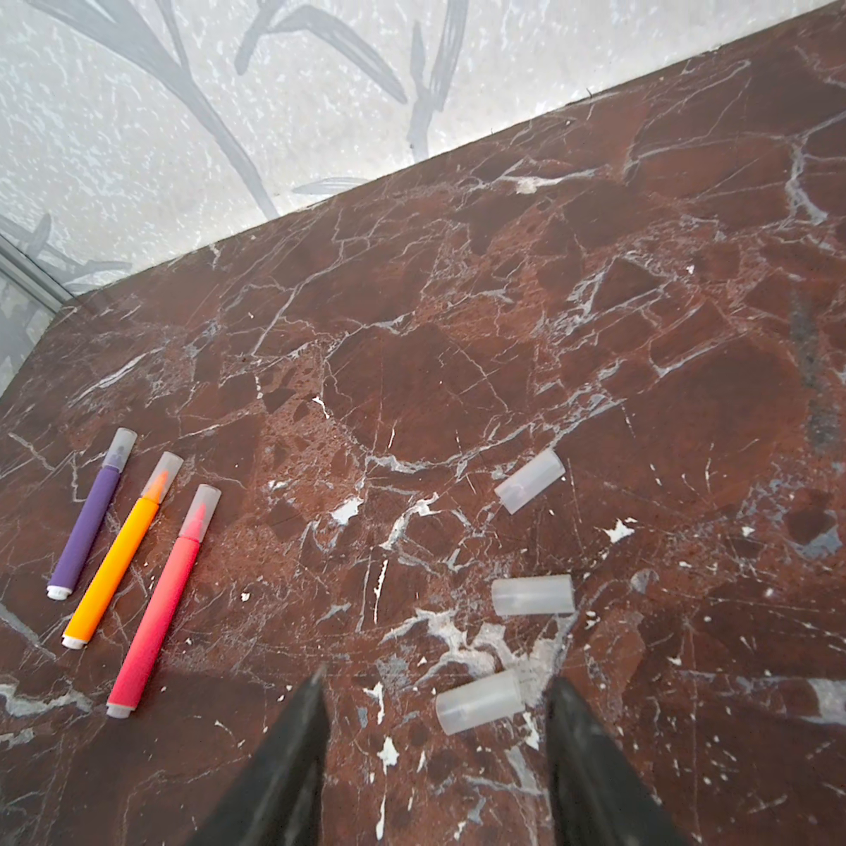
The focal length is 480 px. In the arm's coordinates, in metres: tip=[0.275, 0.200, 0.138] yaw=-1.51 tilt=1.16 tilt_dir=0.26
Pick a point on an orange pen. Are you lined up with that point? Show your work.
Orange pen: pixel (100, 591)
Where the gripper would land, going straight down: (563, 758)
Error right in the image ≈ -0.294 m
Error up in the image ≈ 0.093 m
Image right, in the arm's axes = (cos(yaw), sin(yaw)) = (cos(-1.51), sin(-1.51)) = (0.061, -0.998)
Image up, in the arm's axes = (-sin(yaw), cos(yaw)) = (0.998, 0.061)
Move = error right × image right + error up × image up = -0.294 × (0.061, -0.998) + 0.093 × (0.998, 0.061) = (0.075, 0.299) m
Target = tip + move = (0.275, 0.200) + (0.075, 0.299) = (0.350, 0.499) m
Length of the move = √(0.075² + 0.299²) = 0.308 m
Lined up (within 0.02 m)? 0.308 ≥ 0.02, so no
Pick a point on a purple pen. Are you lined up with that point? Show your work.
Purple pen: pixel (104, 486)
Where the gripper would land, going straight down: (563, 758)
Error right in the image ≈ -0.341 m
Error up in the image ≈ 0.180 m
Image right, in the arm's axes = (cos(yaw), sin(yaw)) = (cos(-1.51), sin(-1.51)) = (0.061, -0.998)
Image up, in the arm's axes = (-sin(yaw), cos(yaw)) = (0.998, 0.061)
Move = error right × image right + error up × image up = -0.341 × (0.061, -0.998) + 0.180 × (0.998, 0.061) = (0.159, 0.351) m
Target = tip + move = (0.275, 0.200) + (0.159, 0.351) = (0.434, 0.551) m
Length of the move = √(0.159² + 0.351²) = 0.385 m
Lined up (within 0.02 m)? 0.385 ≥ 0.02, so no
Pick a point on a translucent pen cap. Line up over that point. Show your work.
Translucent pen cap: pixel (170, 462)
Where the gripper would land, going straight down: (563, 758)
Error right in the image ≈ -0.272 m
Error up in the image ≈ 0.186 m
Image right, in the arm's axes = (cos(yaw), sin(yaw)) = (cos(-1.51), sin(-1.51)) = (0.061, -0.998)
Image up, in the arm's axes = (-sin(yaw), cos(yaw)) = (0.998, 0.061)
Move = error right × image right + error up × image up = -0.272 × (0.061, -0.998) + 0.186 × (0.998, 0.061) = (0.169, 0.283) m
Target = tip + move = (0.275, 0.200) + (0.169, 0.283) = (0.444, 0.483) m
Length of the move = √(0.169² + 0.283²) = 0.330 m
Lined up already (within 0.02 m)? 0.330 ≥ 0.02, so no
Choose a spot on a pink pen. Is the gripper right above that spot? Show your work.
Pink pen: pixel (142, 653)
Where the gripper would land, going straight down: (563, 758)
Error right in the image ≈ -0.237 m
Error up in the image ≈ 0.053 m
Image right, in the arm's axes = (cos(yaw), sin(yaw)) = (cos(-1.51), sin(-1.51)) = (0.061, -0.998)
Image up, in the arm's axes = (-sin(yaw), cos(yaw)) = (0.998, 0.061)
Move = error right × image right + error up × image up = -0.237 × (0.061, -0.998) + 0.053 × (0.998, 0.061) = (0.038, 0.240) m
Target = tip + move = (0.275, 0.200) + (0.038, 0.240) = (0.313, 0.440) m
Length of the move = √(0.038² + 0.240²) = 0.243 m
Lined up (within 0.02 m)? 0.243 ≥ 0.02, so no
